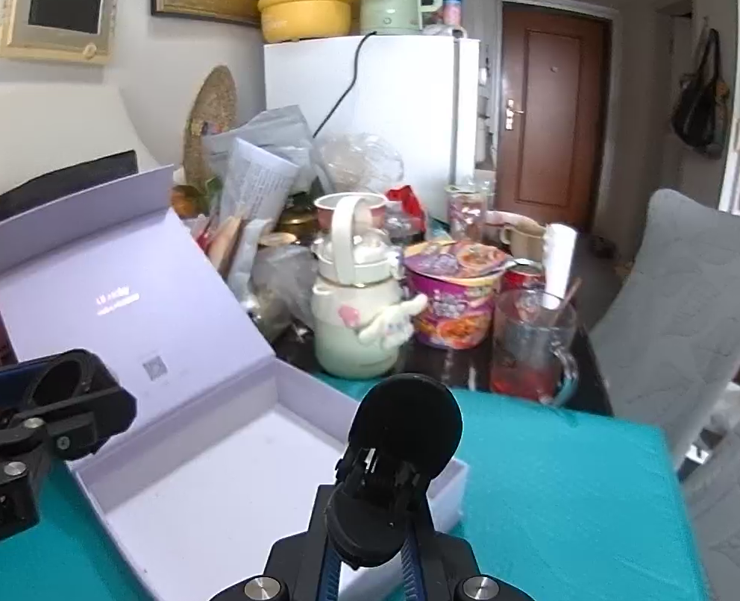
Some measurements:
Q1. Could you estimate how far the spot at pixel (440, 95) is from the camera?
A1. 97 cm

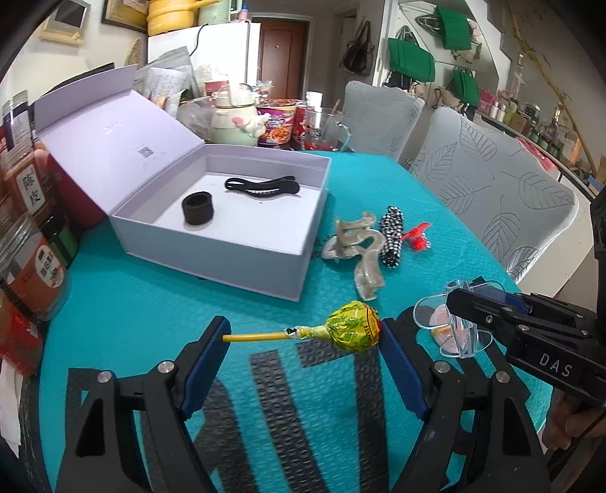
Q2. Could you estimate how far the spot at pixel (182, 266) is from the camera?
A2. 22 cm

